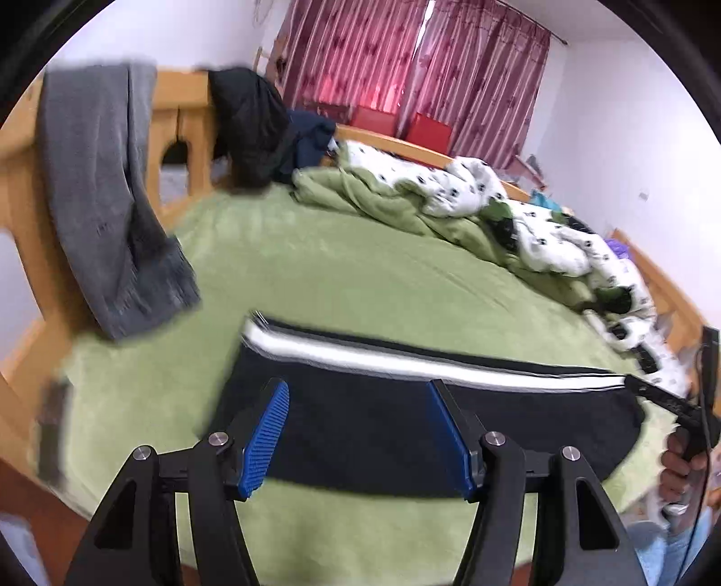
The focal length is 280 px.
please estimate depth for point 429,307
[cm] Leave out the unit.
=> 55.8
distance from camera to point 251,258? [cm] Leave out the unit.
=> 53.8
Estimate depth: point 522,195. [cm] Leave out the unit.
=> 101.3
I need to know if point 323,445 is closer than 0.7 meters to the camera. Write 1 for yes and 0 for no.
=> 1
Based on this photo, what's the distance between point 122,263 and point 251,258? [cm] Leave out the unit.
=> 26.8
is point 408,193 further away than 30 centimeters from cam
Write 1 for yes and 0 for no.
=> 1
